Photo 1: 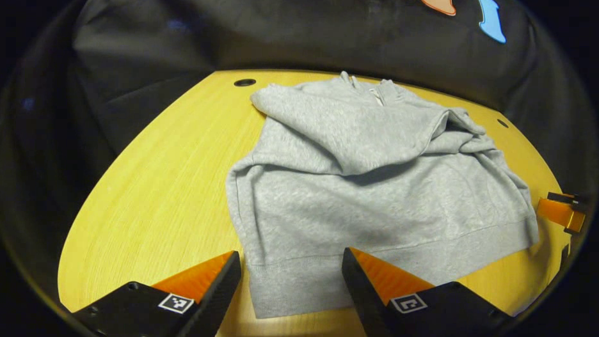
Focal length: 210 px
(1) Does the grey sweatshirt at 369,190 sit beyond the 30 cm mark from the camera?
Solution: no
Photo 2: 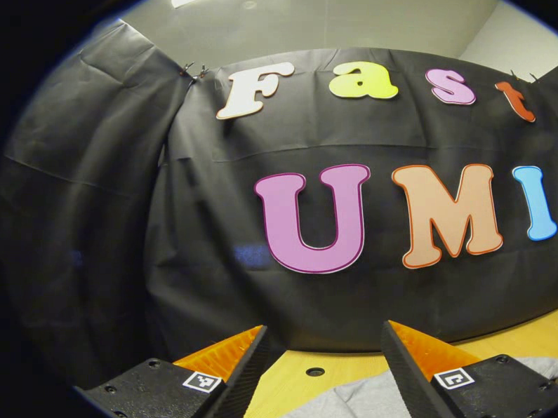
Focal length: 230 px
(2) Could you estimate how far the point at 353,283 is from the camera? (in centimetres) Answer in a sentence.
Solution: Measured from the camera, the point at 353,283 is 53.9 cm away.
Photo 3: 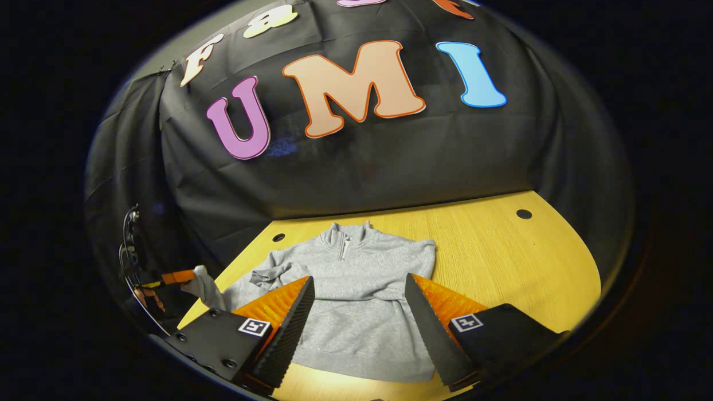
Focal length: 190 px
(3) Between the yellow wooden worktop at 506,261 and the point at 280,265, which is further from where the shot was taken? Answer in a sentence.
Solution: Of the point at 280,265 and the yellow wooden worktop at 506,261, the one with the larger depth is the point at 280,265.
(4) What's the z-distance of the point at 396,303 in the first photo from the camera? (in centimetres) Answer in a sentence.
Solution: From the lens, the point at 396,303 in the first photo is about 6.1 cm away.
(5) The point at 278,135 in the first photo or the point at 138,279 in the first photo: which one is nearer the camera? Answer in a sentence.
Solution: Checking the point at 278,135 in the first photo against the point at 138,279 in the first photo, the one with less depth is the point at 138,279 in the first photo.
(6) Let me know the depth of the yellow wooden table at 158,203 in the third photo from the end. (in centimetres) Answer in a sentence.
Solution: The yellow wooden table at 158,203 in the third photo from the end has a depth from the camera of 18.6 cm.
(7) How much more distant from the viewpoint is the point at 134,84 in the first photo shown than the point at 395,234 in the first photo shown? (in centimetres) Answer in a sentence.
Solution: The depth of the point at 134,84 in the first photo shown minus the depth of the point at 395,234 in the first photo shown comes out to 24.7 cm.
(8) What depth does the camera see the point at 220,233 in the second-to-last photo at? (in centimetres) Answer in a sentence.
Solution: The point at 220,233 in the second-to-last photo sits 67.3 cm from the camera.
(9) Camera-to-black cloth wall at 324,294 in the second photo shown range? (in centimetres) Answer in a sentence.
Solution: From the lens, the black cloth wall at 324,294 in the second photo shown is about 56.4 cm away.
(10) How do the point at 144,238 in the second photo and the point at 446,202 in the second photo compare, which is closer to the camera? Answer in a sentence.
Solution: Measured from the camera, the closer of the point at 144,238 in the second photo and the point at 446,202 in the second photo is the point at 446,202 in the second photo.
